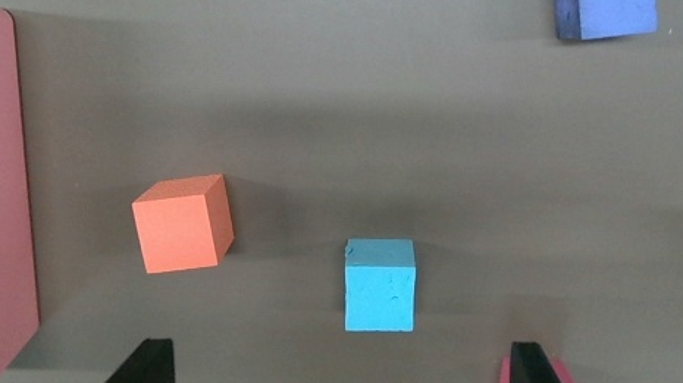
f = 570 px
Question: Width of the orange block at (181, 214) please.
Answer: 0.074 m

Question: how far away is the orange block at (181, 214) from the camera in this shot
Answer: 0.455 m

